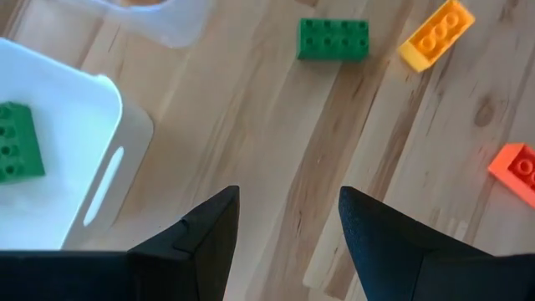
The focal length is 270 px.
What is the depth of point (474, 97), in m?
0.268
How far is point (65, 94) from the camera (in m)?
0.244
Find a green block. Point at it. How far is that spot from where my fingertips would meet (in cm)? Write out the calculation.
Where the fingertips would meet: at (294, 200), depth ≈ 11.0 cm
Green block: at (18, 145), depth ≈ 22.3 cm
Ahead = object depth - fingertip depth = 22.3 - 11.0 = 11.3 cm
Right of the fingertips ≈ -21.9 cm
Down from the fingertips ≈ -2.6 cm
Total distance = √(ahead² + right² + down²) = √(11.3² + (-21.9)² + (-2.6)²) = 24.8 cm
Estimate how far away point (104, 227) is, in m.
0.228
